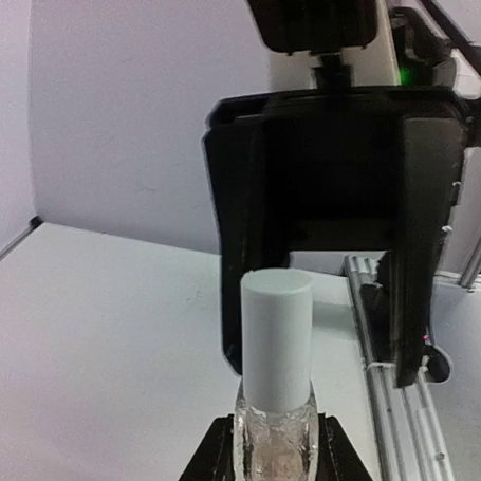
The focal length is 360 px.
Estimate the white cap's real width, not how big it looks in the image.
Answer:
14 mm
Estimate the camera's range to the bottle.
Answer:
72 mm
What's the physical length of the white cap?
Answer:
31 mm
